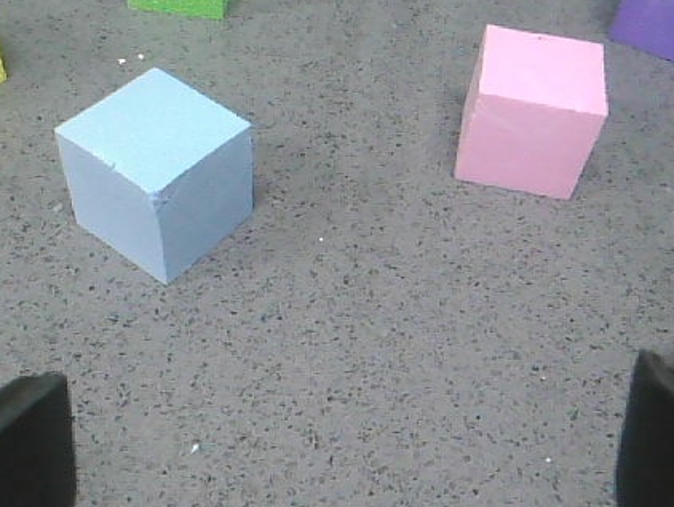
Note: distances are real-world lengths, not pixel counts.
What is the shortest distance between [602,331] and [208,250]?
0.189 meters

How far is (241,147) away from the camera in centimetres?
35.1

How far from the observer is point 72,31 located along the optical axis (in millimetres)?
477

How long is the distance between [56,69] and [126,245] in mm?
153

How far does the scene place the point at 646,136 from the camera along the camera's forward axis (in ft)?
1.498

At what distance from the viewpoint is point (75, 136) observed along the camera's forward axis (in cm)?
33.1

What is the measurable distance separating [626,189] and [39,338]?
1.006 ft

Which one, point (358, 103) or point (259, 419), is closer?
point (259, 419)

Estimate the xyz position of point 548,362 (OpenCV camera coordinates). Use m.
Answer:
(0.094, 0.048, 0.350)

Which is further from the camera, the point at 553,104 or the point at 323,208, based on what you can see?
the point at 323,208

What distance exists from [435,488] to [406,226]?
5.40 inches

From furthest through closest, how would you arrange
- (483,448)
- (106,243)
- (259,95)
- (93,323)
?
(259,95) → (106,243) → (93,323) → (483,448)

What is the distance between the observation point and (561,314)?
0.367 metres

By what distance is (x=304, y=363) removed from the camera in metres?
0.339

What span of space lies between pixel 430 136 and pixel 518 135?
6.4 cm

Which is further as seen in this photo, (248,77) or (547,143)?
(248,77)

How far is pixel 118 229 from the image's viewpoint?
1.162ft

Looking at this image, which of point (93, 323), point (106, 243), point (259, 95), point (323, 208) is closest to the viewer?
point (93, 323)

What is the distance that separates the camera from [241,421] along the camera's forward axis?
31.9cm

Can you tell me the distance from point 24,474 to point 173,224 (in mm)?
256

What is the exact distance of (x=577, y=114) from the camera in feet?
1.225

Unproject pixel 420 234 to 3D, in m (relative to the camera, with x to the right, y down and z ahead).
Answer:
(0.042, -0.010, 0.393)

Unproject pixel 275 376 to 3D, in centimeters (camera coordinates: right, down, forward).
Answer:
(-2.6, 5.2, 33.4)
